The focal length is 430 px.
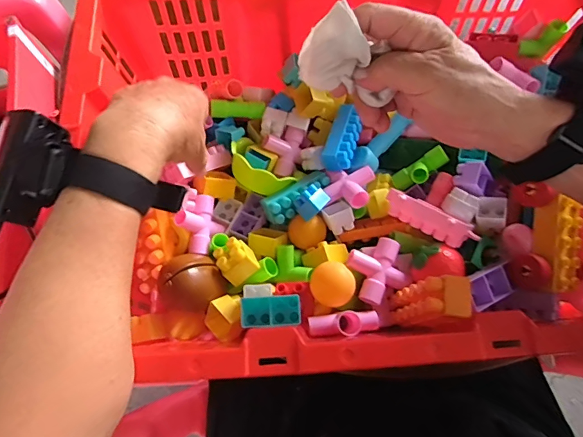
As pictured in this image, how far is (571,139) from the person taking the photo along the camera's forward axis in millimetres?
264

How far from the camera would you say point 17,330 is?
22.7 cm

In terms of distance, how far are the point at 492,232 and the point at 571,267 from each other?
6.5 cm

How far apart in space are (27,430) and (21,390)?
19 millimetres

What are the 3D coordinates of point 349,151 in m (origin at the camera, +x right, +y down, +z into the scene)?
(0.057, -0.065, 0.414)

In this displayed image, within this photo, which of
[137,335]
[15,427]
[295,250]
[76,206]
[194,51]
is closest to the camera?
[15,427]

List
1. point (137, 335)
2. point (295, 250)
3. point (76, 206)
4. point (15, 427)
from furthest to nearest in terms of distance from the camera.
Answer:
point (295, 250), point (137, 335), point (76, 206), point (15, 427)

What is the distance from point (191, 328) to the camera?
15.14 inches

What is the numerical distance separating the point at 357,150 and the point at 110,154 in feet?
0.82

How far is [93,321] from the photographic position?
23.6 centimetres

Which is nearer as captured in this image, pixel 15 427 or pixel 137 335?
pixel 15 427

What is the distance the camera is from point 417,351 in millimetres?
276

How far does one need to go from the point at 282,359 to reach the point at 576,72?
0.841 ft

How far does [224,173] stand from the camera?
1.414ft

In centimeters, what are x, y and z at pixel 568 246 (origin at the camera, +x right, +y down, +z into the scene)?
(21.5, 2.2, 33.0)

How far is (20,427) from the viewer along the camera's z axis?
208 millimetres

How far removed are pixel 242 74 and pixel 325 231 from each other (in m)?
0.21

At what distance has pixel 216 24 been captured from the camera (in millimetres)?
427

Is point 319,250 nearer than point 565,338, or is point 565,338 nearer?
point 565,338

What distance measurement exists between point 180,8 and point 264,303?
29.0 centimetres

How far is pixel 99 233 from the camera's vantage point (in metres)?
0.25

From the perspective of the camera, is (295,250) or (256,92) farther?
(256,92)

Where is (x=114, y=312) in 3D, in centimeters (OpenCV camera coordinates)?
(-10.2, 5.4, 24.5)
